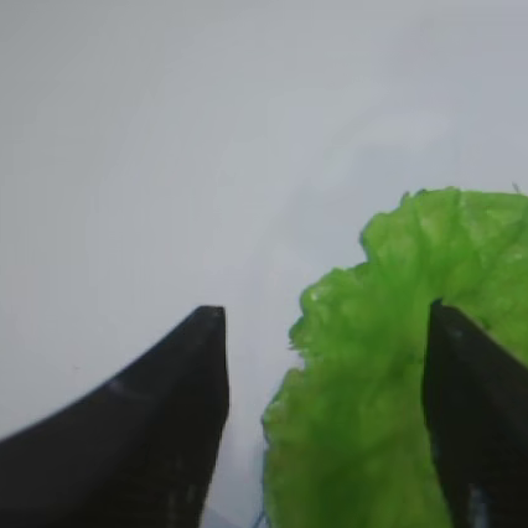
The Euclidean distance from the gripper fingertips to the lettuce leaf is 3.1 cm.
